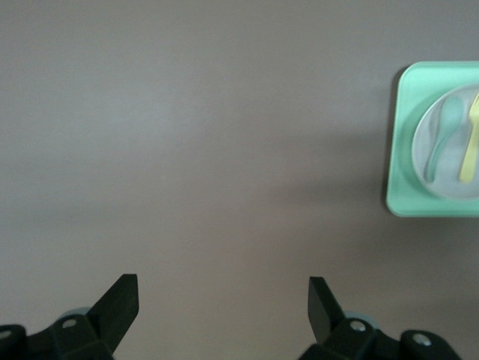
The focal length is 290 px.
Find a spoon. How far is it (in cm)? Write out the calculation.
Location: (453, 109)
Opposite edges: (428, 181), (457, 97)
Size in pixels = sqrt((457 - 428)**2 + (181 - 97)**2) = 89 px
True size ~ 14.7 cm
Distance from the camera = focal length * true size / size in pixels = 290 * 14.7 / 89 = 47.9 cm
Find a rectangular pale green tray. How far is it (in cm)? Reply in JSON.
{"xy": [424, 82], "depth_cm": 49.1}
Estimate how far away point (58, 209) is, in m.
0.548
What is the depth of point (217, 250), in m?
0.560
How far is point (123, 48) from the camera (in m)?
0.491
